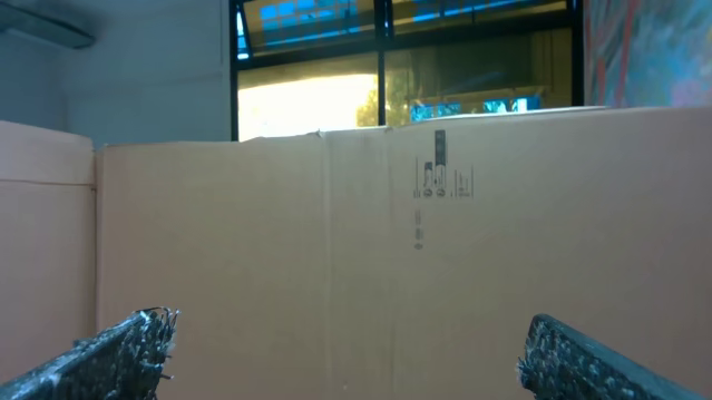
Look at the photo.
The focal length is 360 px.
<question>What's the camera's distance to pixel (475, 86)? Reply in plain English.</question>
<answer>It's about 245 cm away.</answer>
<question>Quick one: depth of pixel (322, 217)? Reply in plain English.</question>
<answer>Estimated at 76 cm.</answer>
<question>Pixel (96, 103): more than 580 cm from the lens or not? True or false?</question>
<answer>False</answer>
<question>If you stretched a string from pixel (273, 59) straight to pixel (96, 103), how long would it be? Reply in plain English.</question>
<answer>It comes to 181 cm.</answer>
<question>Which one is more in the foreground, pixel (679, 45) or pixel (148, 50)? Reply in plain English.</question>
<answer>Pixel (679, 45).</answer>
<question>how far away is pixel (158, 176) from the camera in this shot
Reply in plain English.</question>
<answer>I'd estimate 92 cm.</answer>
<question>Find the depth of pixel (273, 59). Reply in plain English.</question>
<answer>Pixel (273, 59) sits about 292 cm away.</answer>
